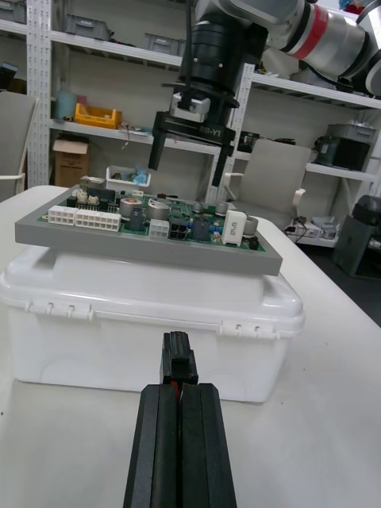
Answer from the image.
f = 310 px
Input: I'd like to know the width of the small white connector at 156,228. (in inches)
Output: 0.6 in.
Input: What's the z-distance of the small white connector at 156,228 from the camera in inches?
Output: 9.1 in.
